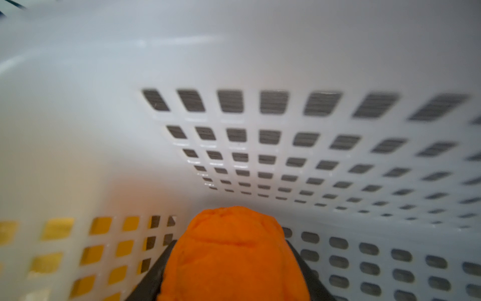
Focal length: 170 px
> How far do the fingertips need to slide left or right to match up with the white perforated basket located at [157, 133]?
left by 2.5 centimetres
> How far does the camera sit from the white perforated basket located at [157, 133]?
about 5.6 centimetres
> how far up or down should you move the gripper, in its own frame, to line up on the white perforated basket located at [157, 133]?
up by 6.8 centimetres
